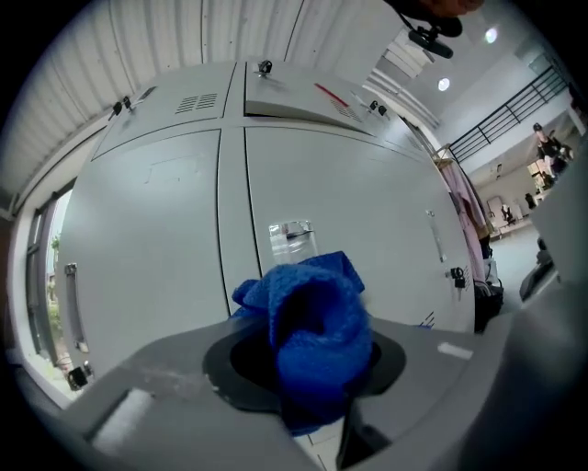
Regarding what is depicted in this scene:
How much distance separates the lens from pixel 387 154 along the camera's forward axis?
22.6 centimetres

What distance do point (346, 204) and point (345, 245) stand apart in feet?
0.162

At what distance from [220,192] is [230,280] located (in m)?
0.080

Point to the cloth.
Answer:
(318, 322)

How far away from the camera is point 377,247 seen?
0.154 metres

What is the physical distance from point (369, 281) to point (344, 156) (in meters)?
0.171

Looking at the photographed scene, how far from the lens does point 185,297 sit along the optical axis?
3.51 inches

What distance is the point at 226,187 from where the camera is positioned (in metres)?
0.121

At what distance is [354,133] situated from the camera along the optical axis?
0.208 metres

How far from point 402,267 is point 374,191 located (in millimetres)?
113

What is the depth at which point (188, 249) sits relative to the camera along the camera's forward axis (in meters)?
0.099

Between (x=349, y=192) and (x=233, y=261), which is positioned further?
(x=349, y=192)

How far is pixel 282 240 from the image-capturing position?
12.4cm

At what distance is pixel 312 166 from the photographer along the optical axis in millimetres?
157

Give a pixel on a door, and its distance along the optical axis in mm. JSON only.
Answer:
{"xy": [359, 202], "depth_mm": 163}

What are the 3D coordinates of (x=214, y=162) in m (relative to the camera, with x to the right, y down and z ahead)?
(-0.087, -0.079, 0.123)

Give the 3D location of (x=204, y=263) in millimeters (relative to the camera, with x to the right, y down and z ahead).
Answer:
(-76, 21, 100)

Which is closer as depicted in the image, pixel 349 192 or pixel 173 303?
pixel 173 303
